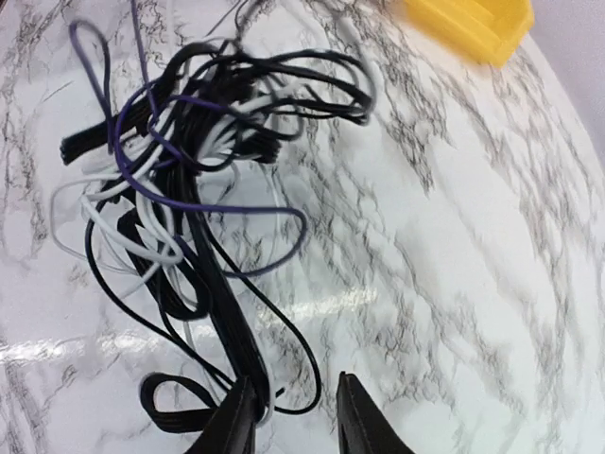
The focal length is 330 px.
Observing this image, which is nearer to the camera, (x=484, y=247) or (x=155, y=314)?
(x=155, y=314)

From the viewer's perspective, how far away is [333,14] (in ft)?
0.851

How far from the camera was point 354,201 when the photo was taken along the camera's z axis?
207 millimetres

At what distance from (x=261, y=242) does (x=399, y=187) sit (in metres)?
0.102

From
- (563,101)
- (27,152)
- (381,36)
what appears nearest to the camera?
(27,152)

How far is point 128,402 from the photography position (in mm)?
150

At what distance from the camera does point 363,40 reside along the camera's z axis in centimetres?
25.5

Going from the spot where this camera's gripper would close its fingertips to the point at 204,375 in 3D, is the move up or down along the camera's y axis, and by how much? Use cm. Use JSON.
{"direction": "down", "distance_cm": 3.1}

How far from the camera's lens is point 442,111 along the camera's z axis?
0.246m

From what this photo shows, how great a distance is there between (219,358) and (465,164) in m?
0.227

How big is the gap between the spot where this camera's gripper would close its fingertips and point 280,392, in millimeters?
85

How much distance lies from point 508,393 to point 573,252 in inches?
6.17

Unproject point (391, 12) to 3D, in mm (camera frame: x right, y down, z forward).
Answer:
(100, -218, 277)

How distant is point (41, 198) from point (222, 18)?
0.665ft

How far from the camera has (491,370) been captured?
190 mm

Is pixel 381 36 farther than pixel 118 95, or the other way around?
pixel 381 36

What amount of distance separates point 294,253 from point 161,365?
10.1cm

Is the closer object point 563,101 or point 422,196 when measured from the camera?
point 422,196

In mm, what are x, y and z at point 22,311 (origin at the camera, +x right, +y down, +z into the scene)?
(-171, 55, 150)

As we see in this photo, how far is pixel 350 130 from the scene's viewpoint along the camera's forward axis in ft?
0.728

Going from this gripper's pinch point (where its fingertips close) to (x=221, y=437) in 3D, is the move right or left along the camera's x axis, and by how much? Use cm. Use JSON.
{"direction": "left", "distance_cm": 1.7}

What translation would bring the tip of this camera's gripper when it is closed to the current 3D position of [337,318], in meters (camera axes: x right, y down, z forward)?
(0.024, 0.003, 0.091)

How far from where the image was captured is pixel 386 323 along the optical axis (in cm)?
18.8

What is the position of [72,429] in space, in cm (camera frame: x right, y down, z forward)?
(-13.3, 12.3, 13.6)

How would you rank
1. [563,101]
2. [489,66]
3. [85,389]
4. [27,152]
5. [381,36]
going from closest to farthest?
[85,389] → [27,152] → [381,36] → [489,66] → [563,101]

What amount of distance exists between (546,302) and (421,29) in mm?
286

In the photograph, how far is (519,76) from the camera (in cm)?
29.3
